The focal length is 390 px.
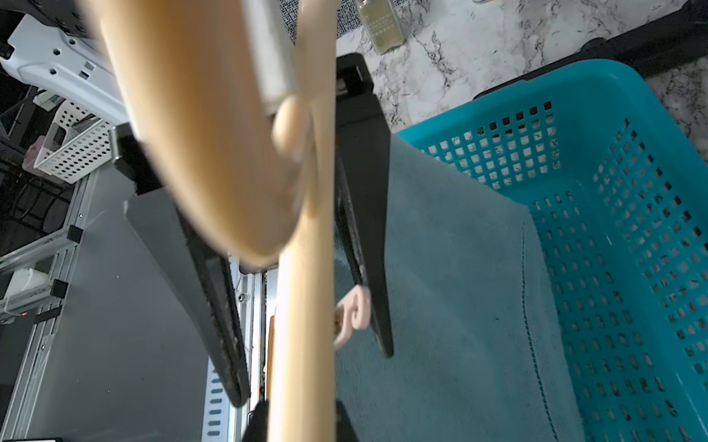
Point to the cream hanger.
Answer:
(299, 340)

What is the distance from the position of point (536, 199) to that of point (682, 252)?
0.124 meters

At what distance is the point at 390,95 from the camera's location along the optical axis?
0.538 meters

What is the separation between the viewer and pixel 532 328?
31.6 centimetres

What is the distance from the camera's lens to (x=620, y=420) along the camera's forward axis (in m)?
0.317

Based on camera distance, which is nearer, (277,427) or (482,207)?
(277,427)

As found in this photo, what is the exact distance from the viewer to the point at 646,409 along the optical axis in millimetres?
314

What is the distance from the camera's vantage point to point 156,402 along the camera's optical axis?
490 millimetres

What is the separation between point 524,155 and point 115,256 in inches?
25.94

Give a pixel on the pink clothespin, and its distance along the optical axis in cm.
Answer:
[353,313], 14.5 cm

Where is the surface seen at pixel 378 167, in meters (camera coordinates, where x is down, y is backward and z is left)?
(-0.018, -0.141, -0.007)

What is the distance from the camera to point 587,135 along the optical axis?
0.355 meters

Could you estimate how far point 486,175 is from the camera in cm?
39.3

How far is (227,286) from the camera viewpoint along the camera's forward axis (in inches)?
5.67

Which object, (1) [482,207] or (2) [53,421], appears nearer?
(1) [482,207]

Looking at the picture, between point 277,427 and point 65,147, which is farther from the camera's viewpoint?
point 65,147

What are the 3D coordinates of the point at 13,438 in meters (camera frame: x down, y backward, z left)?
(0.335, -0.575, 0.560)

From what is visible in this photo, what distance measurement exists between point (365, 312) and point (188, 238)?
0.067 meters

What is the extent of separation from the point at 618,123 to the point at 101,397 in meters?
0.683
